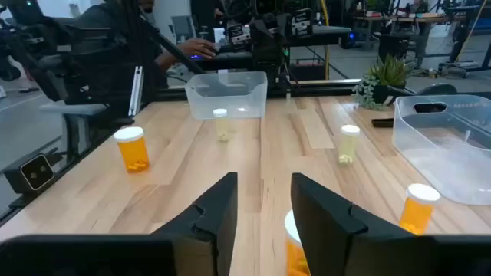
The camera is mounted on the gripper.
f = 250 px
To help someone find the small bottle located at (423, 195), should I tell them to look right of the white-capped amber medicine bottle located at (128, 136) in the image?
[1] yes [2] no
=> [1] yes
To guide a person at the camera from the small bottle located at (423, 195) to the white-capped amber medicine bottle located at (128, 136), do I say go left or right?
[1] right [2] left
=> [2] left
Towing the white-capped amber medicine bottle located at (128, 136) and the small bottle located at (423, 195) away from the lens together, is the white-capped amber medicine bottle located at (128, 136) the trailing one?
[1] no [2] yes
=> [1] no
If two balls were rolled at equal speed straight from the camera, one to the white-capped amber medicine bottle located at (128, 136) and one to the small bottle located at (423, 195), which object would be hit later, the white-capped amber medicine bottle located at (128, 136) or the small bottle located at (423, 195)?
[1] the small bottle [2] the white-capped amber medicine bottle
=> [2] the white-capped amber medicine bottle
